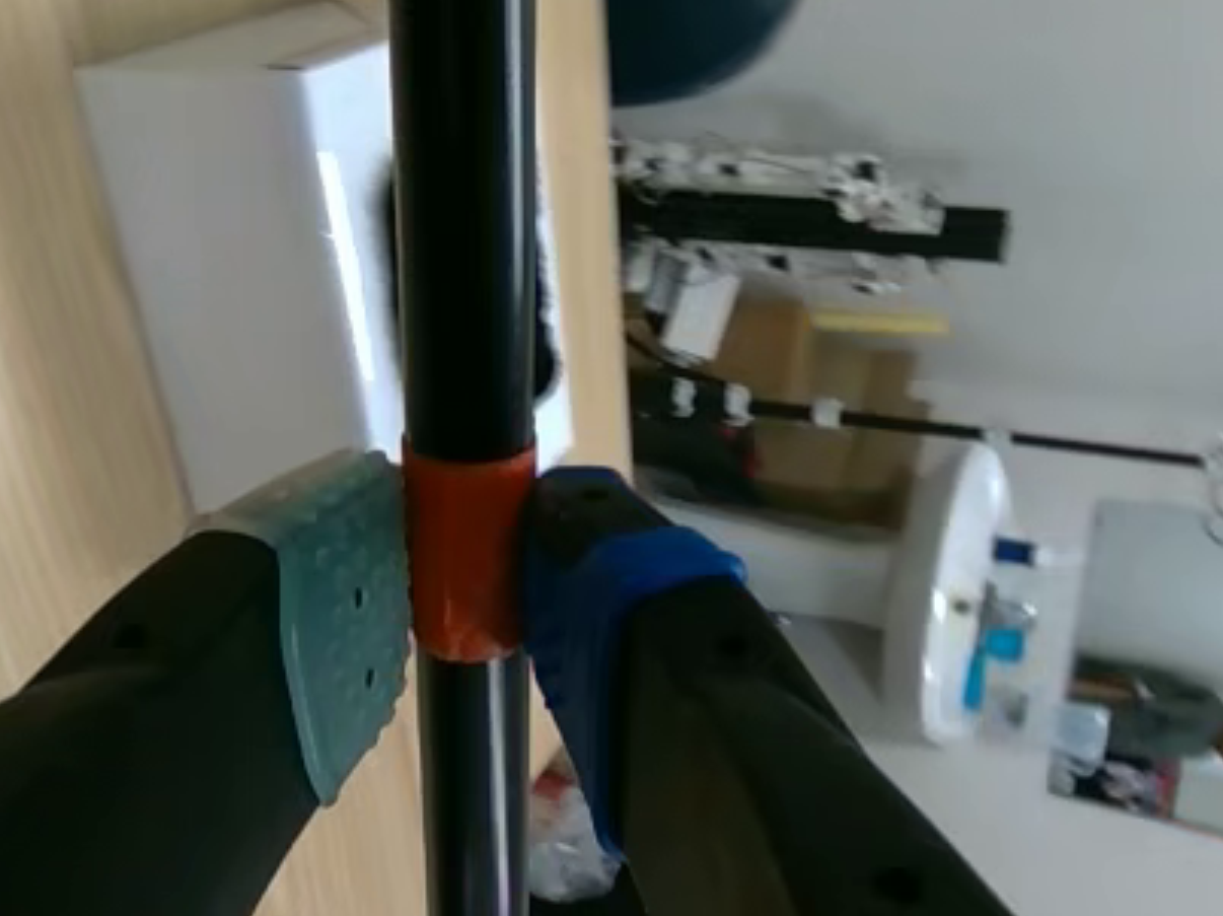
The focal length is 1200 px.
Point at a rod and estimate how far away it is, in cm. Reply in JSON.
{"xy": [463, 174], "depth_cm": 9.5}
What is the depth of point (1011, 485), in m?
2.50
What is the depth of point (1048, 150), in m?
1.83
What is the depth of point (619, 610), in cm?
9.1
